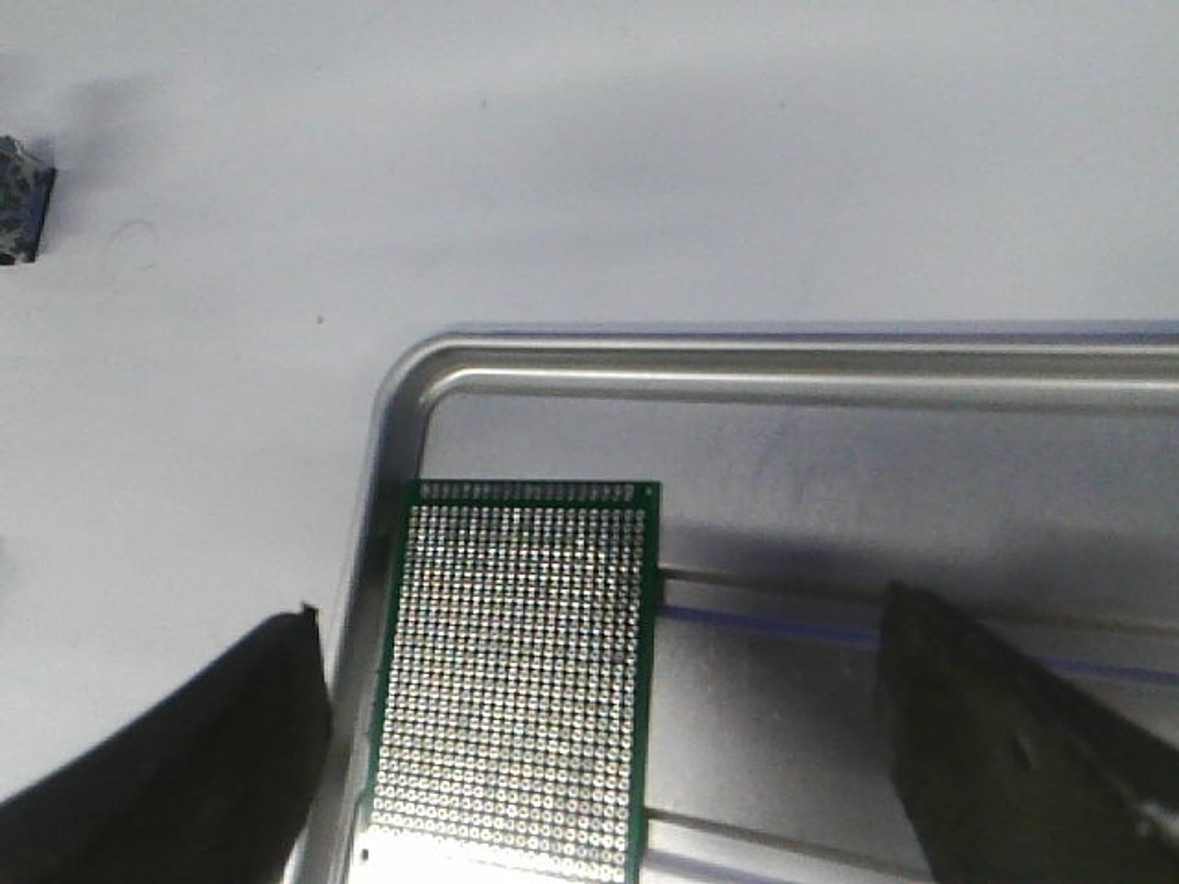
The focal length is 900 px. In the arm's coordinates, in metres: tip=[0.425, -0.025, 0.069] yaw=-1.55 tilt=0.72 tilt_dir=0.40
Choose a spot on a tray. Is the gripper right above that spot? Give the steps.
Tray: pixel (997, 474)
Going straight down, the gripper lands at: (709, 677)
Gap right in the picture ≈ 0.055 m
Gap up in the picture ≈ 0.034 m
Picture right, in the arm's axes = (cos(yaw), sin(yaw)) = (cos(-1.55), sin(-1.55)) = (0.021, -1.000)
Picture up, in the arm's axes = (-sin(yaw), cos(yaw)) = (1.000, 0.021)
Move = gap right · picture right + gap up · picture up = 0.055 · (0.021, -1.000) + 0.034 · (1.000, 0.021) = (0.035, -0.054) m
Target = tip + move = (0.425, -0.025) + (0.035, -0.054) = (0.460, -0.079) m
Distance to move = √(0.035² + (-0.054)²) = 0.064 m
Lined up (within 0.02 m)? 0.064 ≥ 0.02, so no
